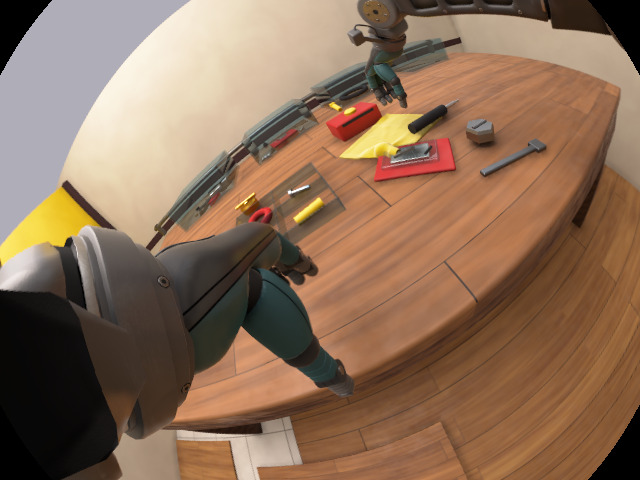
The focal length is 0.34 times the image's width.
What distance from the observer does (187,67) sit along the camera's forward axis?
2.851ft

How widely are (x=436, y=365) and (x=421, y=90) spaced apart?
1.03 metres

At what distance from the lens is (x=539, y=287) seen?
0.58 meters

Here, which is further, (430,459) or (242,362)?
(430,459)

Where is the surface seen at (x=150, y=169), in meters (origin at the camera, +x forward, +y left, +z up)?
(1.176, 1.228, 0.511)

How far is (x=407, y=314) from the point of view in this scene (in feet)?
0.70

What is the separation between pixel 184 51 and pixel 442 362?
2142 mm

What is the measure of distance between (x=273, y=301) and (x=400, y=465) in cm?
96.9

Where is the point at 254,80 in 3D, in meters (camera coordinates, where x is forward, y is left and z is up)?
(1.070, 0.415, 1.009)

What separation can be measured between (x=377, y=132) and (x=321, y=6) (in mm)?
1294

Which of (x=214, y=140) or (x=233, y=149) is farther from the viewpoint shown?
(x=214, y=140)

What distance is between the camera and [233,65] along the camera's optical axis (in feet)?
3.17

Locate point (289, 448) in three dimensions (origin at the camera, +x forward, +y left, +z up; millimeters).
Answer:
(698, 148, -1012)

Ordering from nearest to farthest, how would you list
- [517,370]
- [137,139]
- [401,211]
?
[401,211], [517,370], [137,139]

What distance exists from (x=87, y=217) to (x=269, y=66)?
1860 millimetres

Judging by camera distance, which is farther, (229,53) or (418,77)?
(229,53)

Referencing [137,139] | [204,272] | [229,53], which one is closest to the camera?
[204,272]

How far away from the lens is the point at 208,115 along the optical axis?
1.12m

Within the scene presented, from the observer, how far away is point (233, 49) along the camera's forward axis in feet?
2.94

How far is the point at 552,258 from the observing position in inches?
23.17

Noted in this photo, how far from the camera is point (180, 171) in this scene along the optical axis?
127.4cm

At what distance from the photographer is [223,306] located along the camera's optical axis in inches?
2.42

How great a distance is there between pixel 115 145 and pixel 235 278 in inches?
72.12
